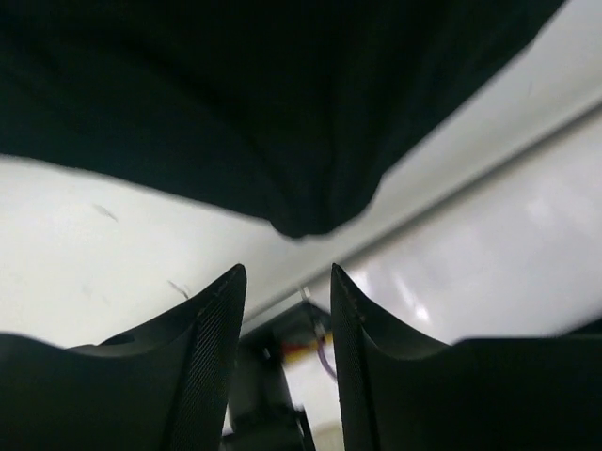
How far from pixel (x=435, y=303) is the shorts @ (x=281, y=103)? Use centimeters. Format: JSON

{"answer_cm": 33.1}

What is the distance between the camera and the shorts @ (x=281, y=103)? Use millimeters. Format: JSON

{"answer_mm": 185}

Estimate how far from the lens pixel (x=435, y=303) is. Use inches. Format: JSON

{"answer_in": 16.9}

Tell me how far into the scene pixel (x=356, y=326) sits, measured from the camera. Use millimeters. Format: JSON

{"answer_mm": 86}

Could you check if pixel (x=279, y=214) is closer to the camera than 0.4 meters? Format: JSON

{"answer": true}

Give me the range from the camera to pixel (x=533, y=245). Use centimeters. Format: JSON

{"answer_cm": 38.7}

